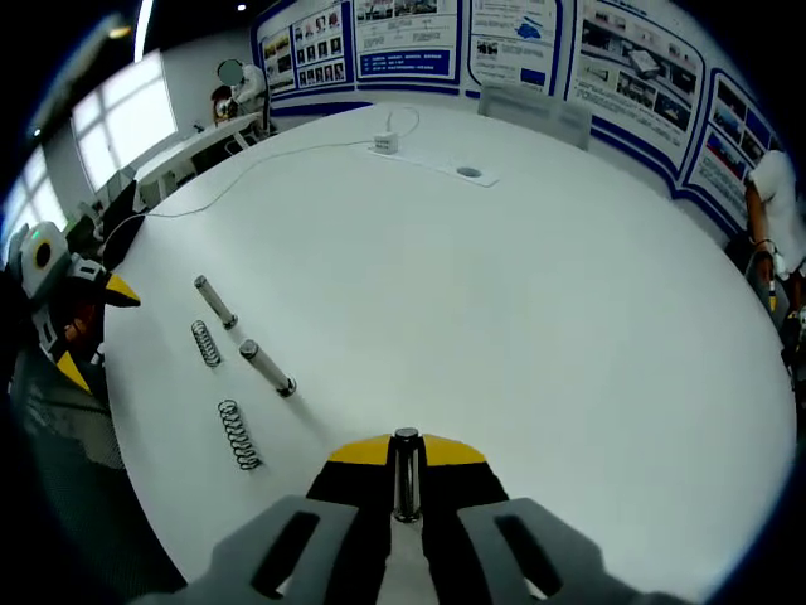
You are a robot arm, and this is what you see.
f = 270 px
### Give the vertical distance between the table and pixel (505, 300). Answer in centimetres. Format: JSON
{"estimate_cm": 0.0}

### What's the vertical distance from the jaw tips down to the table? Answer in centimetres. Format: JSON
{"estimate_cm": 3.5}

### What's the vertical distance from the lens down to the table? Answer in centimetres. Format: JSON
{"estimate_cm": 17.2}

